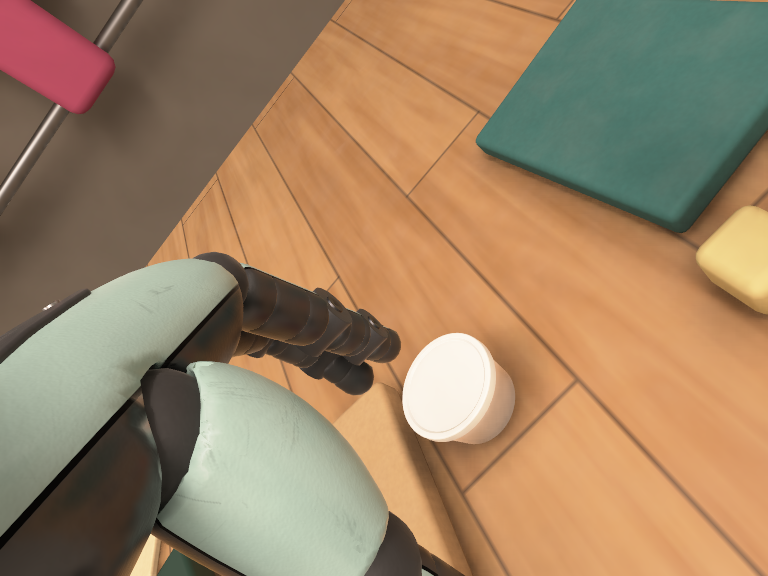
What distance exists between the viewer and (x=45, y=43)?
1532mm

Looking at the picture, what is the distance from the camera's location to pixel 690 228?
47.2 centimetres

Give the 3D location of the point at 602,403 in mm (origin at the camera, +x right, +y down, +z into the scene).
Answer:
(171, 90, 460)

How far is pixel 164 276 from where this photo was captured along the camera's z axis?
9.8 centimetres

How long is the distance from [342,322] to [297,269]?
2.451ft

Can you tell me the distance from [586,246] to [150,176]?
6.117ft

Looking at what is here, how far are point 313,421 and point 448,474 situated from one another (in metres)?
0.478

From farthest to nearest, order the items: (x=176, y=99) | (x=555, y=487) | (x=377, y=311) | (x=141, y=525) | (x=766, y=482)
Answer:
1. (x=176, y=99)
2. (x=377, y=311)
3. (x=555, y=487)
4. (x=766, y=482)
5. (x=141, y=525)

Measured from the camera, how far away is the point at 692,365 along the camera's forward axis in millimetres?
425

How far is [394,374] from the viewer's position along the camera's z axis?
63.9cm

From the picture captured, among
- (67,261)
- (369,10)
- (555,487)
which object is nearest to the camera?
(555,487)

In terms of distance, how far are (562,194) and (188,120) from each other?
1.727m

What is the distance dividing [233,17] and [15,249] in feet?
3.583

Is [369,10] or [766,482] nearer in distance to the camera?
[766,482]

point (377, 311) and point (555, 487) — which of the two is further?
point (377, 311)

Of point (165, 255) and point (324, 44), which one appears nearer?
point (324, 44)

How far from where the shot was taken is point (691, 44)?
51.3 centimetres

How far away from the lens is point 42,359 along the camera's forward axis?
68 mm

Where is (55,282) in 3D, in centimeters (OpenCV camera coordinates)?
(-120.1, -2.0, 214.6)

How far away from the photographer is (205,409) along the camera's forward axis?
0.245ft

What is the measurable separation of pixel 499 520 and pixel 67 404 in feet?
1.535

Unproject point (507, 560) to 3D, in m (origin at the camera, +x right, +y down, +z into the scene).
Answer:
(0.096, 0.213, 0.458)

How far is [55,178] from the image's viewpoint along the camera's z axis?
6.423ft
